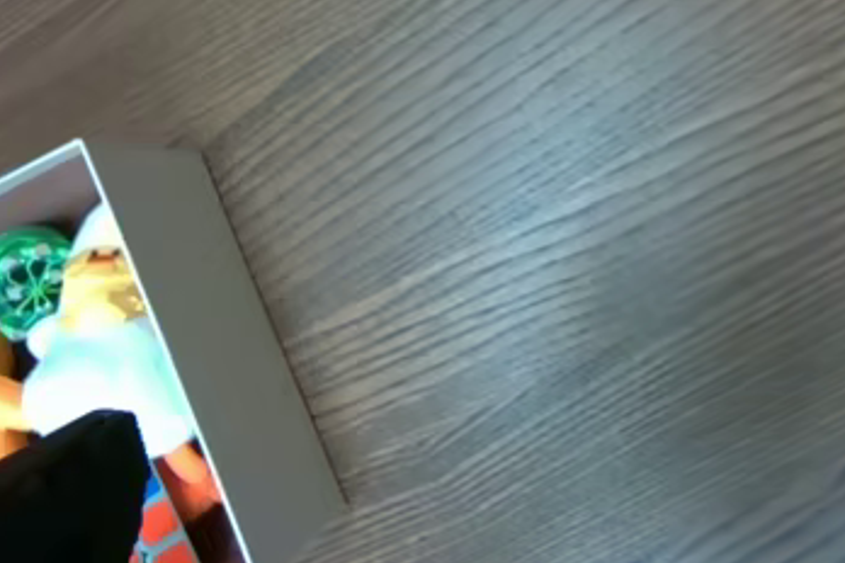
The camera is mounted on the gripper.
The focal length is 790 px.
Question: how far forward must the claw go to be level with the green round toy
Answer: 24.6 cm

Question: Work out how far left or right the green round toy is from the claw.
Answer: left: 23.8 cm

